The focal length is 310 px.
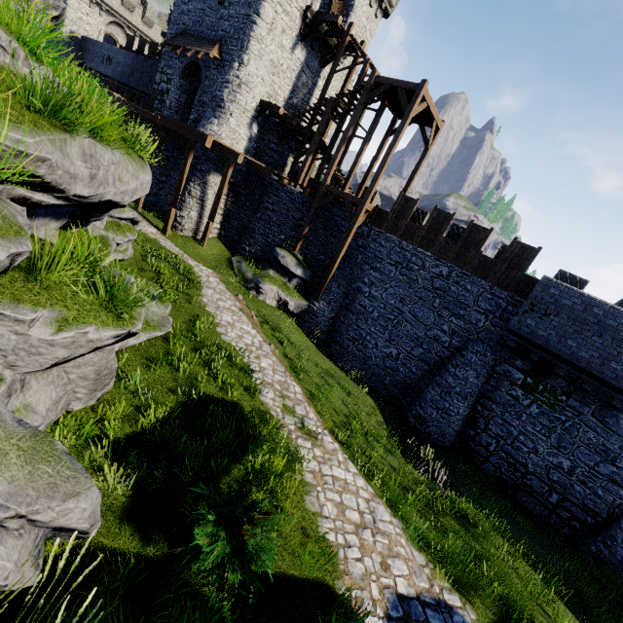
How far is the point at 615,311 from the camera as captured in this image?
38.5ft

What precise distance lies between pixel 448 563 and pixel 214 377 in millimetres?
6510

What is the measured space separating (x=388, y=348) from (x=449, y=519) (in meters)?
9.65

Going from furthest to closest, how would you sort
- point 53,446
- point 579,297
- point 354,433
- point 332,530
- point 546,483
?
point 546,483, point 579,297, point 354,433, point 332,530, point 53,446

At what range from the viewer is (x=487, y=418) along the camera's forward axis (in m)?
14.6

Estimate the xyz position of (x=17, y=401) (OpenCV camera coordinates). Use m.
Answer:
(-4.11, 1.26, 4.35)

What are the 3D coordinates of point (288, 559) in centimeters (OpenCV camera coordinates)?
(-37, 396, 498)

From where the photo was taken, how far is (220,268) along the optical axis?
19.0m

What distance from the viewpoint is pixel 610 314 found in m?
11.8

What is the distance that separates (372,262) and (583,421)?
11.7 metres

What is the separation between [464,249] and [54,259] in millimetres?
15458

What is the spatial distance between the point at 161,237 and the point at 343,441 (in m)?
15.0

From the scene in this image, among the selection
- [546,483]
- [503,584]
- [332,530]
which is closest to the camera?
[332,530]

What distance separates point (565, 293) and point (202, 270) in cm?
1566

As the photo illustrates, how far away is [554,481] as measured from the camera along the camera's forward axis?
521 inches

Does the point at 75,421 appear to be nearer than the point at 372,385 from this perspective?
Yes

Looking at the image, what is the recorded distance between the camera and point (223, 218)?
70.0ft

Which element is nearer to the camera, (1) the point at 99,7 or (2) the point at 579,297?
(2) the point at 579,297

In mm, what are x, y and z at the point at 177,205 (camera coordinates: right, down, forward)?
(-8419, -6644, 19594)

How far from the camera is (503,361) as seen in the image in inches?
560

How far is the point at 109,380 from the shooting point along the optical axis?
5637 millimetres

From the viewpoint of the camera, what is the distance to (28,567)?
3080 mm

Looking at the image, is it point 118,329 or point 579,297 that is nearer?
point 118,329
